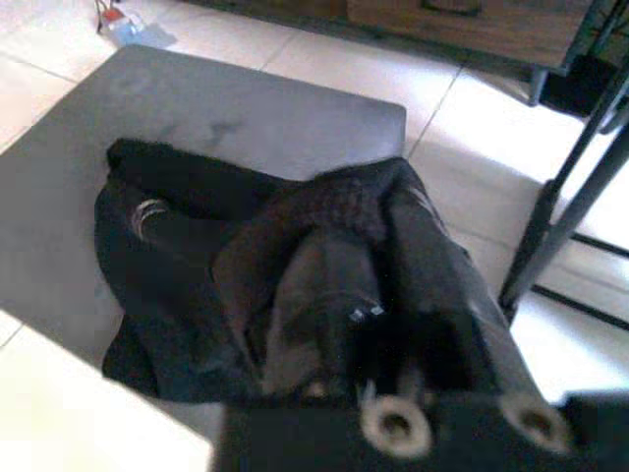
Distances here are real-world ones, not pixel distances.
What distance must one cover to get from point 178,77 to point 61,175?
23.7 cm

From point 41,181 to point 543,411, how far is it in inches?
26.21

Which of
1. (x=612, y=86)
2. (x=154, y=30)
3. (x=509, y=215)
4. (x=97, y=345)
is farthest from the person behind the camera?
(x=154, y=30)

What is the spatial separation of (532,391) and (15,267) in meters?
0.595

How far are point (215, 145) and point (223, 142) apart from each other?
0.011 m

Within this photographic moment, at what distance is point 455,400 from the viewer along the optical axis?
0.195 feet

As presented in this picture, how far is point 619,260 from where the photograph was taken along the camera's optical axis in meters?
0.774

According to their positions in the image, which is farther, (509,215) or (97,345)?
(509,215)

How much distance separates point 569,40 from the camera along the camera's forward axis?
82.6 centimetres

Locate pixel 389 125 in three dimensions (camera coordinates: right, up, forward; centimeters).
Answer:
(10.9, 14.9, 56.1)

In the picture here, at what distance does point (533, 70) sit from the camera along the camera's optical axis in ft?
3.191

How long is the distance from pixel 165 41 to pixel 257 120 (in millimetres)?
1030

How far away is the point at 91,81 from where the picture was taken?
0.689 metres

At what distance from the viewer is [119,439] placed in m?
0.726

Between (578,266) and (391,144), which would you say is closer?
(391,144)

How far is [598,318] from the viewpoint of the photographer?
71.7 cm

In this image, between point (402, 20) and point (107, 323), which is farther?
point (402, 20)

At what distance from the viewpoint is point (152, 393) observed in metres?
0.395

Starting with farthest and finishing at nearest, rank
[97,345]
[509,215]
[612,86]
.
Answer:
1. [509,215]
2. [612,86]
3. [97,345]

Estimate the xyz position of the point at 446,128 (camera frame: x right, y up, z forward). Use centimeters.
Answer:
(34.4, 26.4, 101.8)

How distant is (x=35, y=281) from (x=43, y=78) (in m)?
1.195

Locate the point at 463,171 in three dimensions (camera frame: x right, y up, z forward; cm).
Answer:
(35.9, 14.2, 94.4)

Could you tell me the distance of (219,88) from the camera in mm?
620
